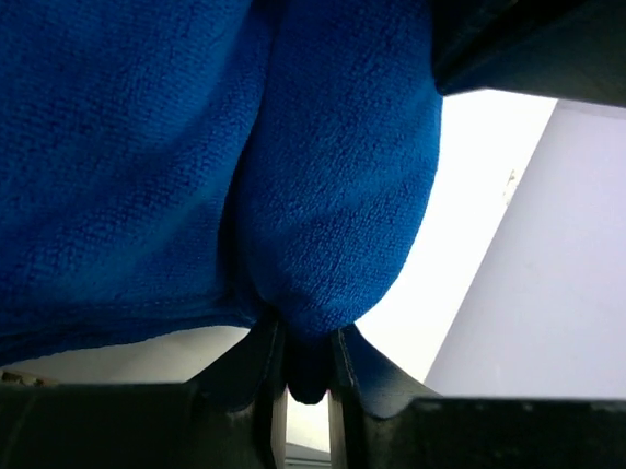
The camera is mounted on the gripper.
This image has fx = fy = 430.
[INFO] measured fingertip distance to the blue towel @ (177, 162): 7.3 cm
